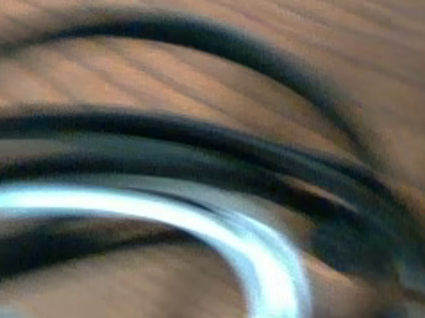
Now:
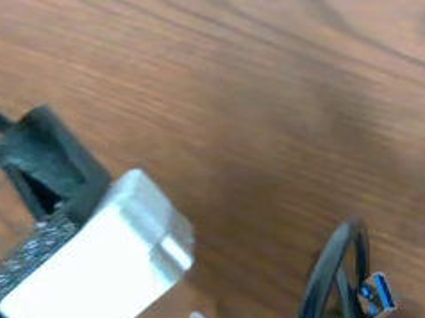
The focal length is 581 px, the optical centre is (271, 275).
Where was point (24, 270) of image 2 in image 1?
moved
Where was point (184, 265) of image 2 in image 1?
moved
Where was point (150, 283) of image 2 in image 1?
moved
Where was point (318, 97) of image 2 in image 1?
out of view
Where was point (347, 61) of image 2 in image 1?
out of view
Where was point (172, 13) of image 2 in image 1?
out of view
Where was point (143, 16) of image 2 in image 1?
out of view
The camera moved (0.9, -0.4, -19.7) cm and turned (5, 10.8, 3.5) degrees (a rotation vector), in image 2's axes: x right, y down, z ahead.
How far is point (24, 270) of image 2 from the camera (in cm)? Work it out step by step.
Match in image 1: it moved, so can't triangulate
Depth by eye ≈ 13.5 cm
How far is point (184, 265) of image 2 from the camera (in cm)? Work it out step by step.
Match in image 1: it moved, so can't triangulate
Depth by eye ≈ 14.0 cm
